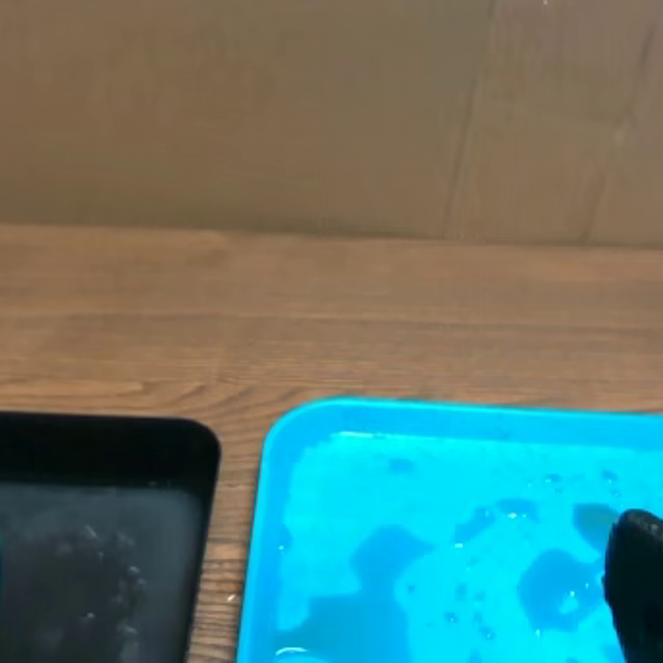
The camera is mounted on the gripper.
Query: From the wrist camera view, how far is the black tray at 93,486 from the fingertips?
Result: approximately 25.1 centimeters
